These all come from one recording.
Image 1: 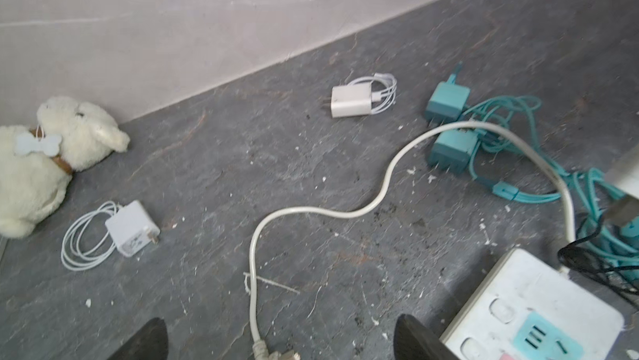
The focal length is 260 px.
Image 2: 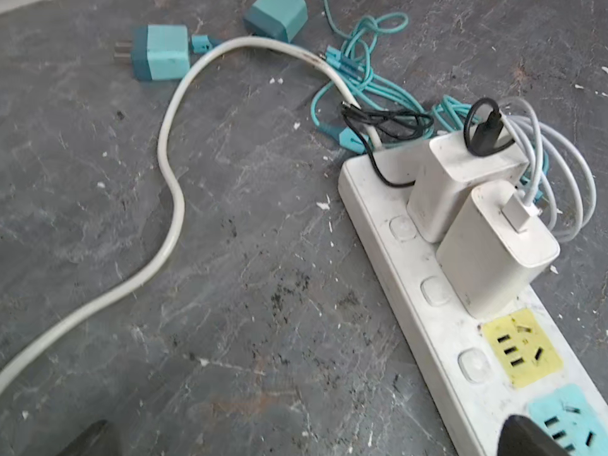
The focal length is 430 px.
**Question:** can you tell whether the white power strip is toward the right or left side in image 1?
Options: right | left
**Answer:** right

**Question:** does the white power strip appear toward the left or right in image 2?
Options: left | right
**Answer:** right

